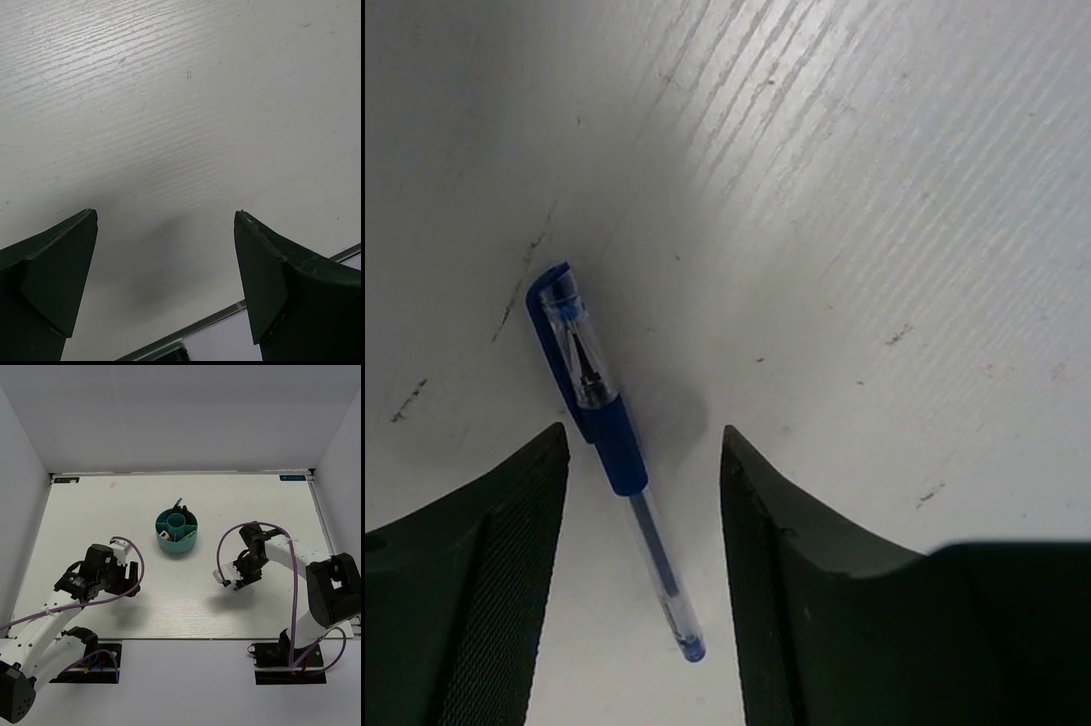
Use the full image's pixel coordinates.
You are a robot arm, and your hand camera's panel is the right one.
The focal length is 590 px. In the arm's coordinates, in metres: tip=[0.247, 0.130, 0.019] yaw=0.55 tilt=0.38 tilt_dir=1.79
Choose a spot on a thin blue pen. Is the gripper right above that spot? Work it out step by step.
Thin blue pen: pixel (586, 368)
Spot straight below the gripper: (638, 422)
Error right in the picture ≈ -0.012 m
Error up in the picture ≈ 0.018 m
Picture right, in the arm's axes = (cos(yaw), sin(yaw)) = (cos(0.55), sin(0.55)) = (0.853, 0.523)
Picture up, in the arm's axes = (-sin(yaw), cos(yaw)) = (-0.523, 0.853)
Move = error right * picture right + error up * picture up = -0.012 * (0.853, 0.523) + 0.018 * (-0.523, 0.853) = (-0.020, 0.009) m
Target = tip + move = (0.247, 0.130) + (-0.020, 0.009) = (0.227, 0.139) m
Distance to move = sqrt((-0.020)^2 + 0.009^2) = 0.022 m
Lined up (within 0.02 m)? 0.022 >= 0.02, so no
